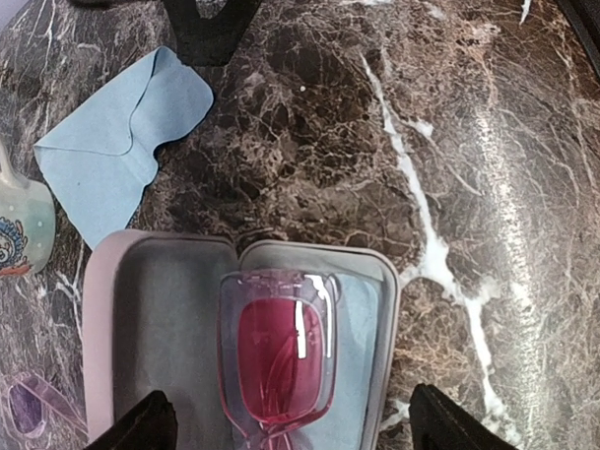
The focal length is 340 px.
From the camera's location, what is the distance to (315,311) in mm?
126

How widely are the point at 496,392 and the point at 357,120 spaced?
0.451ft

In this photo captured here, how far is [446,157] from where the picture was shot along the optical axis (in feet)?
0.441

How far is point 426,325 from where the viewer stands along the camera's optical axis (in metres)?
0.132

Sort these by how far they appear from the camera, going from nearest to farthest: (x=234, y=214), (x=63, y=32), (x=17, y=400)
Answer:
(x=234, y=214) → (x=17, y=400) → (x=63, y=32)

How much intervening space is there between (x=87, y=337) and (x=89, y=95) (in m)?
0.202

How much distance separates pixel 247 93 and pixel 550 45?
159 mm

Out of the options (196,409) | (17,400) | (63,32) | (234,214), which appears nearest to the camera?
(196,409)

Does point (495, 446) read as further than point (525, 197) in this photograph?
No

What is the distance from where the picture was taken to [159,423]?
0.080 m

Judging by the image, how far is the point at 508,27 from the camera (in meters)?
0.127

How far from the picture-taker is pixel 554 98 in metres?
0.120

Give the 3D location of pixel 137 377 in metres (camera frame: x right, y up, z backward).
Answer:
(-0.049, -0.046, -0.087)

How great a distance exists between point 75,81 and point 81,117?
47 millimetres

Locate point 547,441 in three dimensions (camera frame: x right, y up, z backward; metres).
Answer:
(0.119, -0.102, -0.108)

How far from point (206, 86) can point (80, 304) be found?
0.533 feet

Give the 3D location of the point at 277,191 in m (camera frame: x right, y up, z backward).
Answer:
(-0.010, 0.015, -0.155)

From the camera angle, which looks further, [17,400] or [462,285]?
[17,400]

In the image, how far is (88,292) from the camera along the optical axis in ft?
0.259

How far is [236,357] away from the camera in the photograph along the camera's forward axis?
12.5 cm

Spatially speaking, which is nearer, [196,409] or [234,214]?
[196,409]

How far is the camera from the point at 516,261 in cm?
12.3

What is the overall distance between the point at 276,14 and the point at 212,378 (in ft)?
0.609
